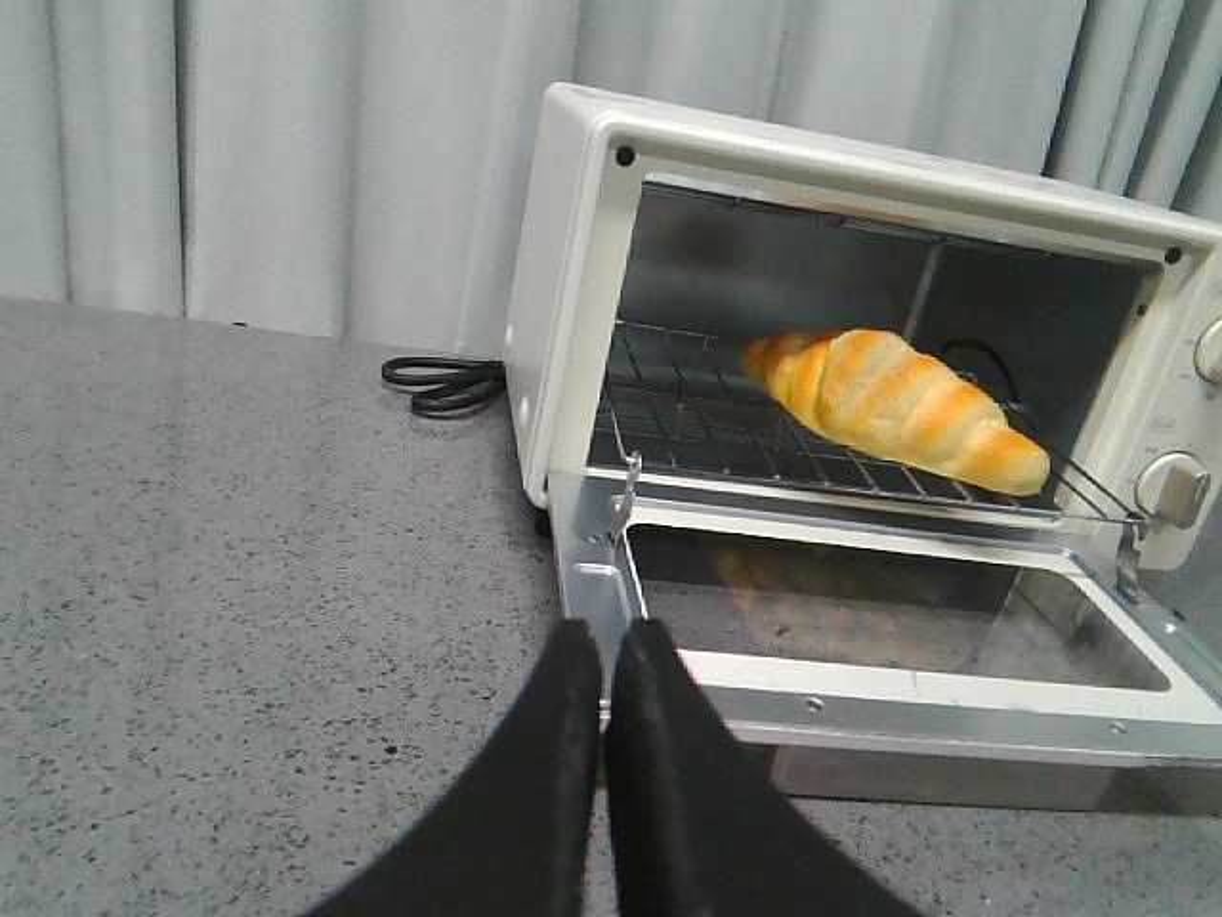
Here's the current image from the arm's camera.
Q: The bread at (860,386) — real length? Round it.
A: 15 cm
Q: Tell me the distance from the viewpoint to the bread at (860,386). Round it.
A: 43 cm
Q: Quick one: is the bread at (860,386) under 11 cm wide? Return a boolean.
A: True
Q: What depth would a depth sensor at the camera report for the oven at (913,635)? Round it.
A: 44 cm
